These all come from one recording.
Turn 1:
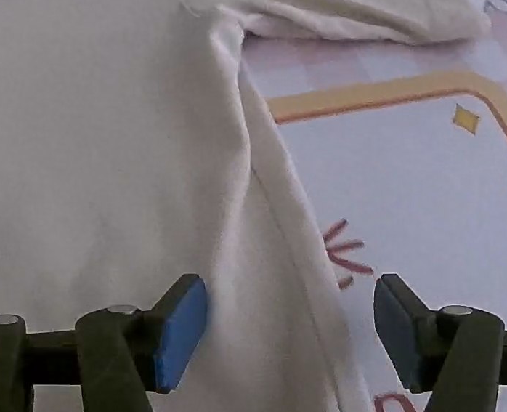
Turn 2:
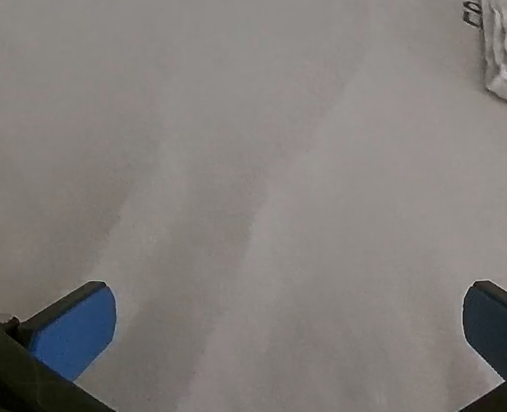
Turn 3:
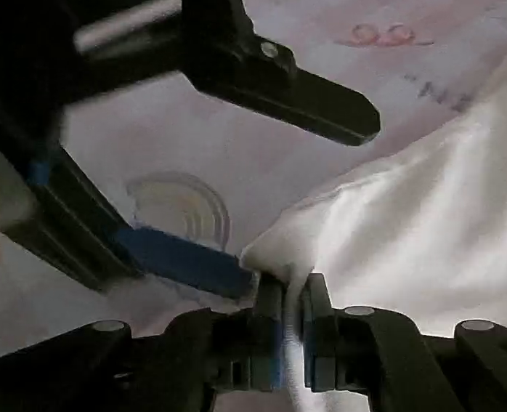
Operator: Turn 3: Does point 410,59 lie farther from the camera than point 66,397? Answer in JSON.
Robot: {"value": true}
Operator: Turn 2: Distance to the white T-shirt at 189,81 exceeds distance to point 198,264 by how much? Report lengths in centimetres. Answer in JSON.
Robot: {"value_cm": 5.0}
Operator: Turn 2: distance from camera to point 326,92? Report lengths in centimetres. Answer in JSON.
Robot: {"value_cm": 23.1}
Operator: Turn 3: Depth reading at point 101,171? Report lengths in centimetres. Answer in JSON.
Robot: {"value_cm": 27.7}
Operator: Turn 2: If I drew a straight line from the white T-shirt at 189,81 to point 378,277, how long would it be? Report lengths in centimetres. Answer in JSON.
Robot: {"value_cm": 11.4}
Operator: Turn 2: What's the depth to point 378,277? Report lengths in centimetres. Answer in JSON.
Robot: {"value_cm": 18.1}
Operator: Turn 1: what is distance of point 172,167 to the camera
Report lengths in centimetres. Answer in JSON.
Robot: {"value_cm": 20.0}
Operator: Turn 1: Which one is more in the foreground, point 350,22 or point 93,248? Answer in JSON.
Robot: {"value": "point 93,248"}
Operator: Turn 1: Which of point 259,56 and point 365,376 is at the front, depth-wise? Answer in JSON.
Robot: {"value": "point 365,376"}
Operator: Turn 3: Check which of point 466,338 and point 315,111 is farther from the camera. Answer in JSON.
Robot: {"value": "point 315,111"}
